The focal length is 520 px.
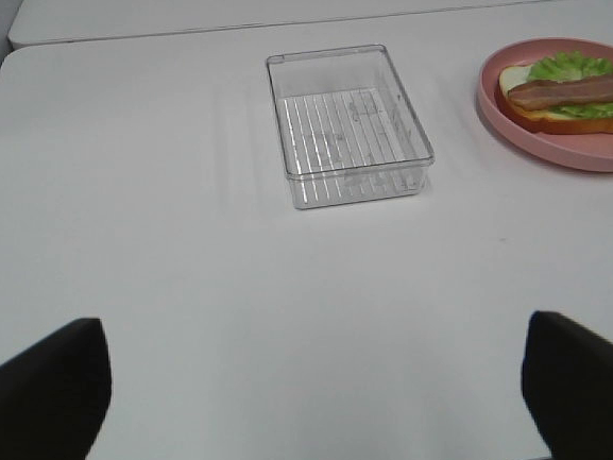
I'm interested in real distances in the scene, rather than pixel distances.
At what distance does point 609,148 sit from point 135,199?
1.535 feet

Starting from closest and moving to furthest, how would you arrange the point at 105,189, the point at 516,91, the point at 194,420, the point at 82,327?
1. the point at 82,327
2. the point at 194,420
3. the point at 105,189
4. the point at 516,91

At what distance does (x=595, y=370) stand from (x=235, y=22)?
69.4cm

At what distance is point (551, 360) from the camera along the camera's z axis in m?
0.109

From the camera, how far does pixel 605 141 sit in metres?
0.527

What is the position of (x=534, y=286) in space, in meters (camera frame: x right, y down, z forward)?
(0.186, 0.046, 0.428)

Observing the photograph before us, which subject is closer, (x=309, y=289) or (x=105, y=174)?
(x=309, y=289)

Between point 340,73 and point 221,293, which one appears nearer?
point 221,293

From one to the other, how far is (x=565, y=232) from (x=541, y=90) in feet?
0.536

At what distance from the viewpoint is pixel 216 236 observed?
18.49 inches

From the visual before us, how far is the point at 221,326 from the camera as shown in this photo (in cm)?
41.1

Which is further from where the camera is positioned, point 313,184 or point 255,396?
point 313,184

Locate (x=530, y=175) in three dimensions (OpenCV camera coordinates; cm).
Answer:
(21.9, -5.3, 50.9)

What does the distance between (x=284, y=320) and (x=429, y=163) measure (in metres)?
0.186

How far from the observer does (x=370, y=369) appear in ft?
1.265

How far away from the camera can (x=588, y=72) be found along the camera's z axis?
0.567 m

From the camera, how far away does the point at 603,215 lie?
47.4 cm

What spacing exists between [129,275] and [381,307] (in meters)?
0.211

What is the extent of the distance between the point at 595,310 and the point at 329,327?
20.8cm

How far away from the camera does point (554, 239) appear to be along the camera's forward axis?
1.501 feet

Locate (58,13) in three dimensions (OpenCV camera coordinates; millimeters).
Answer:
(-339, -297, 722)

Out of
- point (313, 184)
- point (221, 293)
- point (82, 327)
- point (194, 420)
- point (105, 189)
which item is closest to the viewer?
point (82, 327)

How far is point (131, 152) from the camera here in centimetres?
54.2
